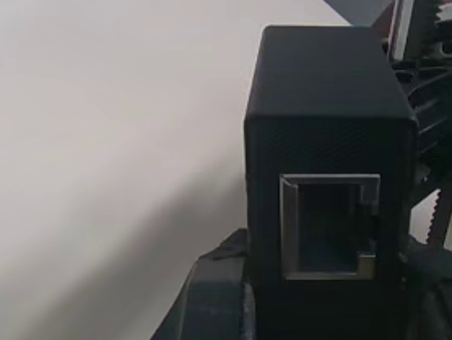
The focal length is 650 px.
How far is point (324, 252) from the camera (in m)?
0.083
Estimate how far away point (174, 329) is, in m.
0.073
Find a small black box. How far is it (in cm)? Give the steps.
Location: (327, 126)
Opposite edges: (249, 252), (402, 252)
Size in pixels = 402 − 249 = 153 px
Physical size ≈ 1.9 cm
Distance = focal length × physical size / size in pixels = 650 × 1.9 / 153 = 8.1 cm
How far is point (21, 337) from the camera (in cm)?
18.6
